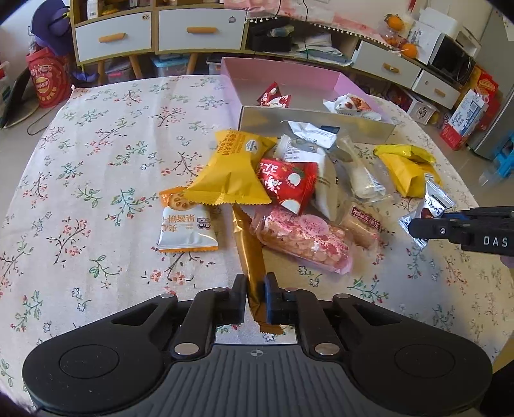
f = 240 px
* **the pink box at (247, 77) depth value:** 15.2 inches
* **width across the red snack at (288, 183):** 1.7 inches
* **the red snack at (288, 183) depth:** 7.8 inches
